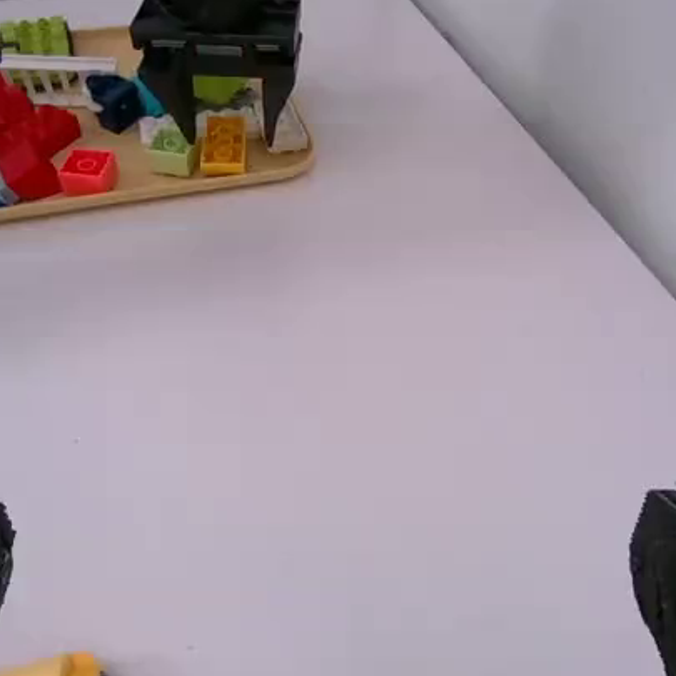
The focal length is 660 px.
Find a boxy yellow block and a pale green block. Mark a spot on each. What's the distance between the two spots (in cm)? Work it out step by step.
Boxy yellow block: at (226, 132), depth ≈ 51.5 cm
Pale green block: at (174, 157), depth ≈ 48.8 cm
Difference in the image plane ≈ 4.3 cm
Depth difference = 51.5 - 48.8 = 2.7 cm
Total distance = sqrt(difference in the image plane^2 + depth difference^2) = sqrt(4.3^2 + 2.7^2) = 5.1 cm
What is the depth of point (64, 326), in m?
0.405
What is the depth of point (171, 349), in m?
0.396
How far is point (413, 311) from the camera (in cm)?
42.4
